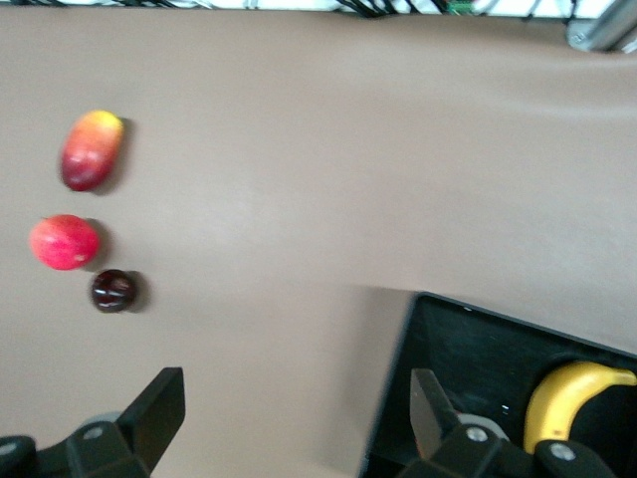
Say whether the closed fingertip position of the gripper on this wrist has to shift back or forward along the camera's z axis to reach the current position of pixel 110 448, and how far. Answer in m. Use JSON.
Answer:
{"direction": "back", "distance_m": 0.068}

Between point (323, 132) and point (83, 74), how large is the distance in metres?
0.385

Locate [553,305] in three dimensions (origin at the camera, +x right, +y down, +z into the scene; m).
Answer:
(0.286, 0.076, 0.472)

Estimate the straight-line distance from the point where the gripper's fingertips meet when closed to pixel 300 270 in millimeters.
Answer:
359

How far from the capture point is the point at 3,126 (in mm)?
599

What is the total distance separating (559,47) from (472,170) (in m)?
0.186

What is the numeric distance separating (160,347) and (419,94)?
0.500 m

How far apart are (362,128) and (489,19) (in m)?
0.211

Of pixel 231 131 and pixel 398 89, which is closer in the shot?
pixel 398 89

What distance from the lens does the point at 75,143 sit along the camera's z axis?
1.696 feet

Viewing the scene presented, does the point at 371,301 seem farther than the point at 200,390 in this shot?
No

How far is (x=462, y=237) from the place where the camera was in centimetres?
48.9

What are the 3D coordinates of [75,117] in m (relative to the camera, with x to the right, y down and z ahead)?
(-0.374, -0.192, 0.580)

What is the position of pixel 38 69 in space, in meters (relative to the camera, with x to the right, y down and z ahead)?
(-0.438, -0.269, 0.591)

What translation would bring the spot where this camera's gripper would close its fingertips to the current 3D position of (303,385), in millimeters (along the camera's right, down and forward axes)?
(-15, 130, 355)

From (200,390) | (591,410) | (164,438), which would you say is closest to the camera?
(164,438)

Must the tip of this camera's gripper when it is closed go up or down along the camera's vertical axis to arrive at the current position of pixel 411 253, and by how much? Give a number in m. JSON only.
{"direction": "up", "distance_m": 0.049}

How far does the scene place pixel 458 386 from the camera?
486 millimetres

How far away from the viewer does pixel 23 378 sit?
589mm

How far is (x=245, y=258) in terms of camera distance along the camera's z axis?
534 mm

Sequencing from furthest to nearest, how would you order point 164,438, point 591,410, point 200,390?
point 200,390, point 591,410, point 164,438

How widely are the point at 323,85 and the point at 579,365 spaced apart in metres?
0.469

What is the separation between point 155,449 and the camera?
4.98 inches

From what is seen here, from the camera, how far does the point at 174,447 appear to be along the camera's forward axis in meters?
0.549

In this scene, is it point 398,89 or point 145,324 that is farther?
point 145,324

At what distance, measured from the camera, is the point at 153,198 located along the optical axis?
55.8 cm

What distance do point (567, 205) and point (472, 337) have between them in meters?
0.200
